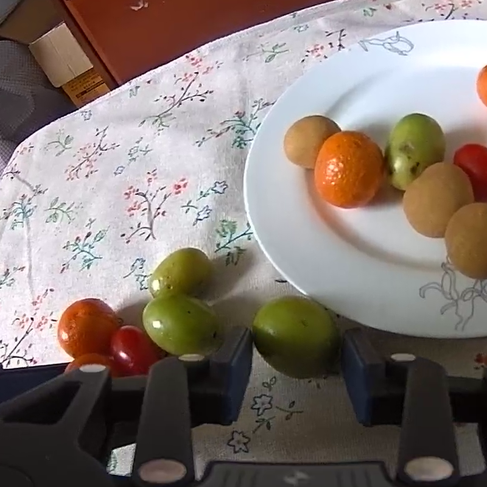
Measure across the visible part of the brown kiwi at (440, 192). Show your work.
True span: about 3.0 cm
Edges: (412, 227), (460, 169)
Apparent span = sqrt((460 - 412)^2 + (227 - 169)^2) = 75 px
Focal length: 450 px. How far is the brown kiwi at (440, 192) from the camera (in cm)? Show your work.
Depth = focal length * true span / apparent span = 450 * 3.0 / 75 = 18.0 cm
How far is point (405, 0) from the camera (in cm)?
30.7
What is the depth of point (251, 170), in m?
0.228
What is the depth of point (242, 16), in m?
0.329
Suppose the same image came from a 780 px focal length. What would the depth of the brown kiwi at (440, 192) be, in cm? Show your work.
Depth = focal length * true span / apparent span = 780 * 3.0 / 75 = 31.2 cm
